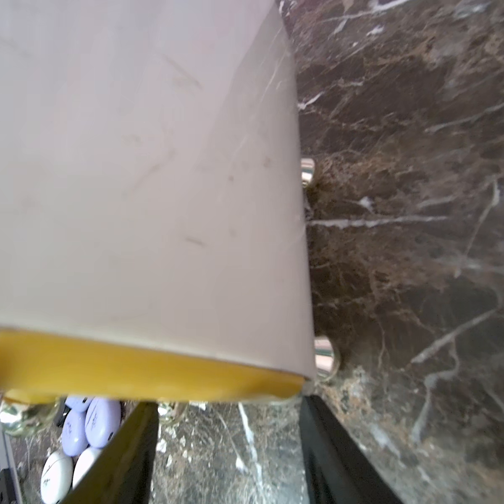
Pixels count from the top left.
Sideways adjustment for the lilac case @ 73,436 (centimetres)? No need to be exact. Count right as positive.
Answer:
-18
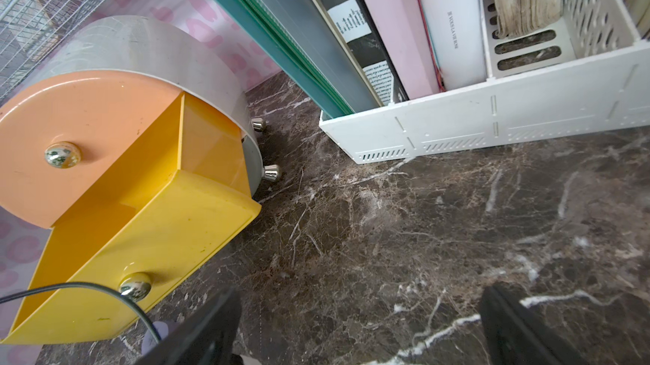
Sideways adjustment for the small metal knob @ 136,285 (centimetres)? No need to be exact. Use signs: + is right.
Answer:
-19
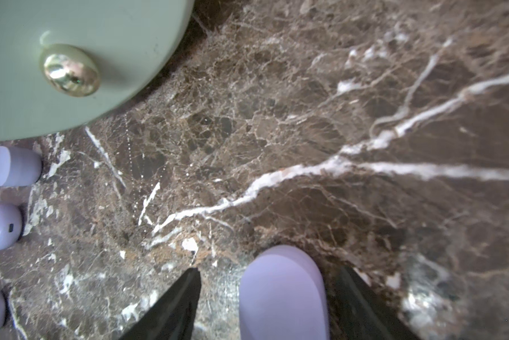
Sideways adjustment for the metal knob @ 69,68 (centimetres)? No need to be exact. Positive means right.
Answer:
-10
